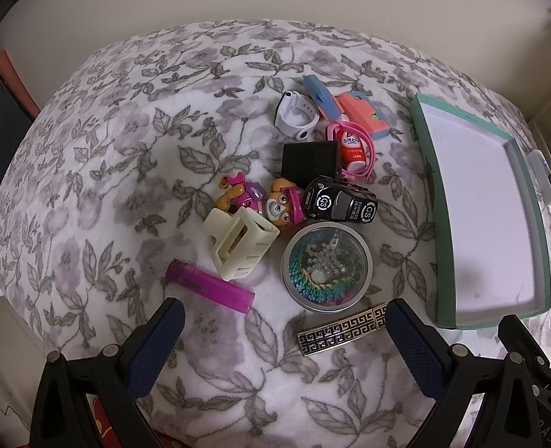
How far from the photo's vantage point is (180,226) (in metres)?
0.215

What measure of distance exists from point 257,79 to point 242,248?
0.241 metres

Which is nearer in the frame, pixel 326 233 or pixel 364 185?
pixel 326 233

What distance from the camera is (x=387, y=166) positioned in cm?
23.6

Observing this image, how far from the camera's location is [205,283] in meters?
0.185

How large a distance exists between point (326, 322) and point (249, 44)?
0.440 m

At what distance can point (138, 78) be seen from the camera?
31.8 centimetres

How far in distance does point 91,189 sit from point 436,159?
1.346 feet

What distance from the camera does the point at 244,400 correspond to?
15.8 cm

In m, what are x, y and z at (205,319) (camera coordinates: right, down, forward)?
(-0.060, 0.081, 0.185)

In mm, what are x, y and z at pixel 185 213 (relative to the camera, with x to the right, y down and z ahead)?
(-88, -10, 219)

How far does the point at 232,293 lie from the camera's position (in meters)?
0.183

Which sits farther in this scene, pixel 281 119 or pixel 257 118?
pixel 257 118

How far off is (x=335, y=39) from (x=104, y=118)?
0.435 metres

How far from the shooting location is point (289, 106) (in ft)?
0.803

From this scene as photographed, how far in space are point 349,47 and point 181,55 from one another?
0.307 metres

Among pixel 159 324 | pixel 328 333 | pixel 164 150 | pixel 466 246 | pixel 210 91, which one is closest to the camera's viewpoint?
pixel 159 324

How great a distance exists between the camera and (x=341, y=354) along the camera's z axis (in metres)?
0.172

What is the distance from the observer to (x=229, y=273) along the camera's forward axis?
181 millimetres

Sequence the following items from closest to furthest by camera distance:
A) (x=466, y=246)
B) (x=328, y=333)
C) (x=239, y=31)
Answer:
(x=328, y=333) < (x=466, y=246) < (x=239, y=31)

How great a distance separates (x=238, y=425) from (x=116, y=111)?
44.2 cm

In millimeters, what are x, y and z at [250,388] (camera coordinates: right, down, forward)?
(-22, 136, 163)

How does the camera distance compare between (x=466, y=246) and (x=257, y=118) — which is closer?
(x=466, y=246)
